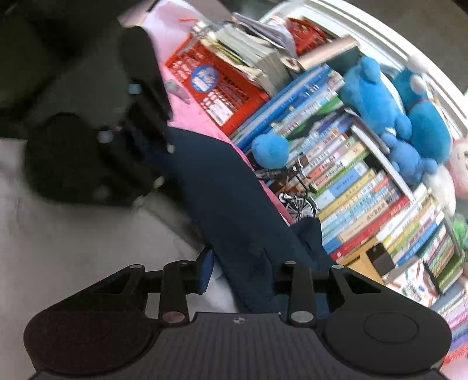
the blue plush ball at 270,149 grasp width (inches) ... 3
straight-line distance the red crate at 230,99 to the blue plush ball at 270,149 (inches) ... 7
